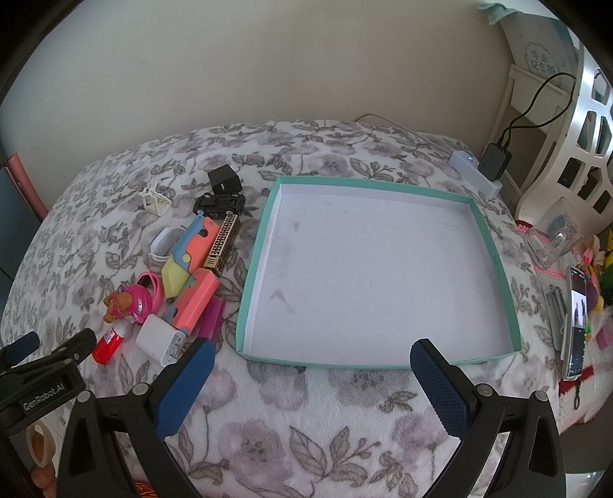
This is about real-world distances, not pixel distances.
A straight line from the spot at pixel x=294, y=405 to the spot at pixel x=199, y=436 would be 10.2 centimeters long.
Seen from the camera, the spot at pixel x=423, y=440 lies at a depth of 15.9 centimeters.
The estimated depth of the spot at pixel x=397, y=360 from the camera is 20.5 centimeters.
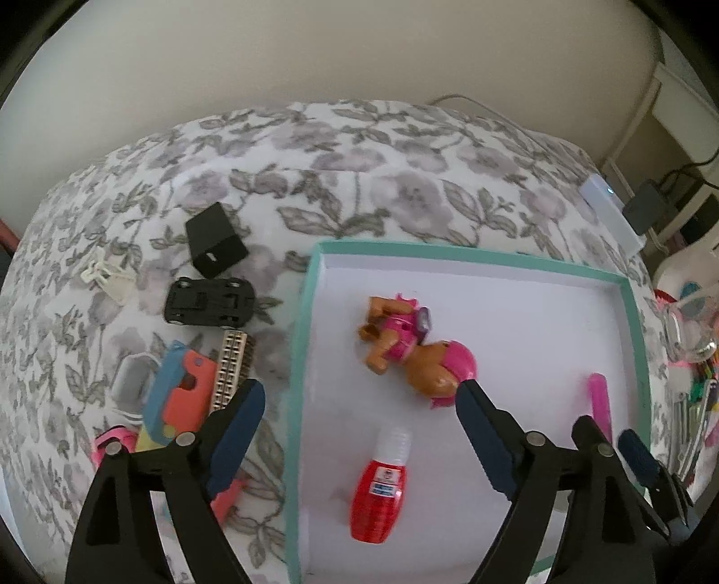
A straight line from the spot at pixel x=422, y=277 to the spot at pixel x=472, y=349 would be 6.0 centimeters long.
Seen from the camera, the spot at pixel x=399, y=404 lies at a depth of 15.7 centimeters.
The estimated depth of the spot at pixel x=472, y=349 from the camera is 16.8 centimeters.
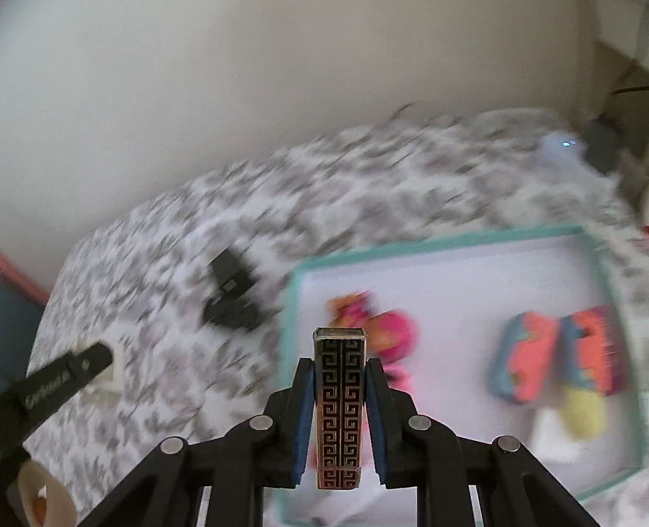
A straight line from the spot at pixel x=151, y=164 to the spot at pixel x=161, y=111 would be 13.3 centimeters long.
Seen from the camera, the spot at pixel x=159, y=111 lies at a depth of 45.5 centimeters.
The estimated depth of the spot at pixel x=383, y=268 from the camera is 28.3 centimeters.
